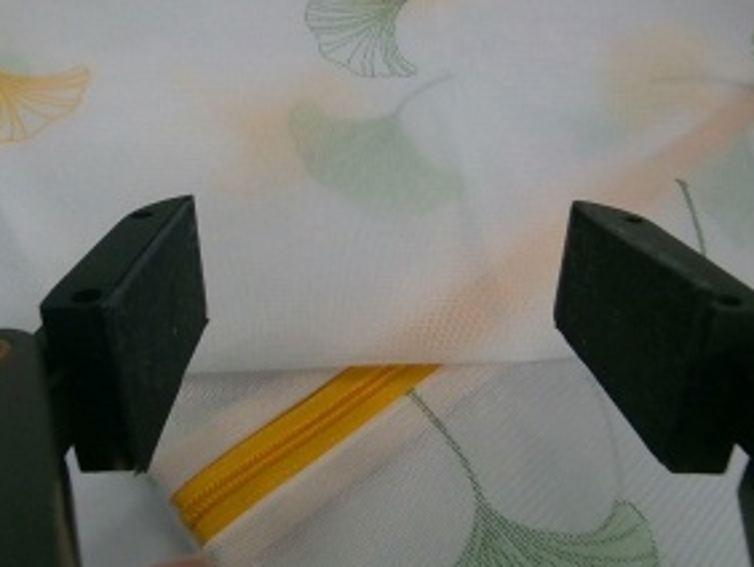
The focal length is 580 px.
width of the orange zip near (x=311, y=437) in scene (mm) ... 12
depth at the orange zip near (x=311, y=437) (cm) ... 12
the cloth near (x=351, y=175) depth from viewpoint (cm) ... 16
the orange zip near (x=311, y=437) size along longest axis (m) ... 0.06
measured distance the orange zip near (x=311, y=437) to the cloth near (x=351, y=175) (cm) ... 7
